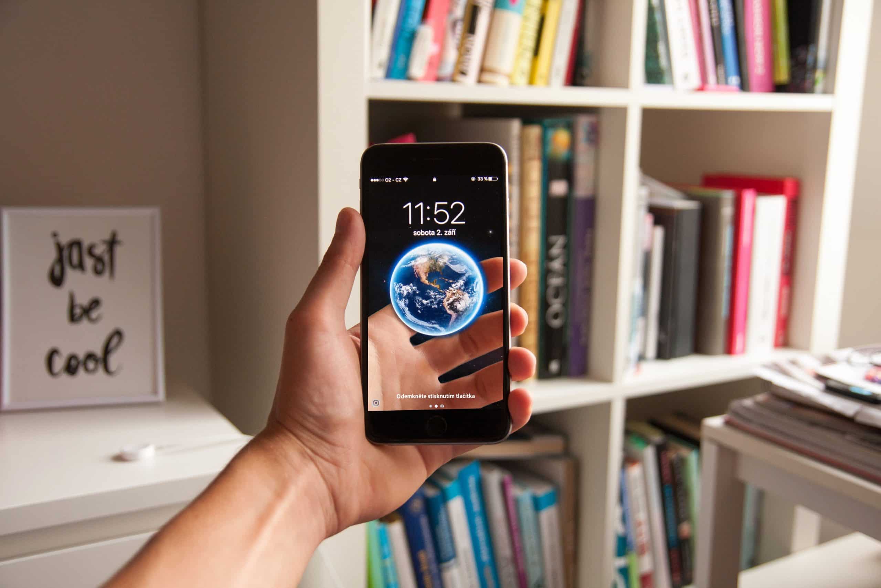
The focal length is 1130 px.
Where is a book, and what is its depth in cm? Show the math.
Pixel: (582, 240)
Edge pixels: (577, 375), (586, 114)
Span in the image = sqrt((586 - 577)**2 + (375 - 114)**2) = 261 px
Physical span ~ 28.8 cm
Distance from the camera = focal length * physical span / span in the image = 1130 * 28.8 / 261 = 124.7 cm
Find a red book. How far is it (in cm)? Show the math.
Pixel: (787, 232)
Edge pixels: (757, 175), (784, 344)
Span in the image = sqrt((784 - 757)**2 + (344 - 175)**2) = 171 px
Physical span ~ 21.5 cm
Distance from the camera = focal length * physical span / span in the image = 1130 * 21.5 / 171 = 142.1 cm
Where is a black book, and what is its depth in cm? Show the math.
Pixel: (678, 275)
Edge pixels: (677, 356), (678, 201)
Span in the image = sqrt((678 - 677)**2 + (356 - 201)**2) = 155 px
Physical span ~ 18.4 cm
Distance from the camera = focal length * physical span / span in the image = 1130 * 18.4 / 155 = 134.1 cm
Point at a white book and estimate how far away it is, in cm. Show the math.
Pixel: (765, 273)
Edge pixels: (759, 351), (773, 196)
Span in the image = sqrt((773 - 759)**2 + (351 - 196)**2) = 156 px
Physical span ~ 19.2 cm
Distance from the camera = focal length * physical span / span in the image = 1130 * 19.2 / 156 = 139.1 cm
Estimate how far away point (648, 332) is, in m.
1.338
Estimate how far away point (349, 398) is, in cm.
92.4
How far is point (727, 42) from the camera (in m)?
1.311
